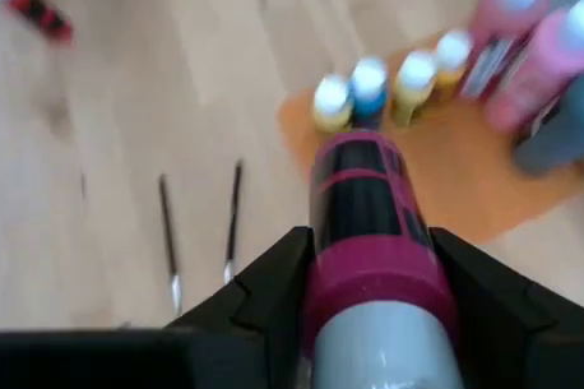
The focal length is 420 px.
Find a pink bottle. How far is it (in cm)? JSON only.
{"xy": [511, 0], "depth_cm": 29.5}
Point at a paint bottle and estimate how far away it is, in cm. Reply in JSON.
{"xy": [566, 49], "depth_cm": 28.9}
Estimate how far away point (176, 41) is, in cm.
47.0
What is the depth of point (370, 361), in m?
0.063
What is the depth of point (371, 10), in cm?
46.6
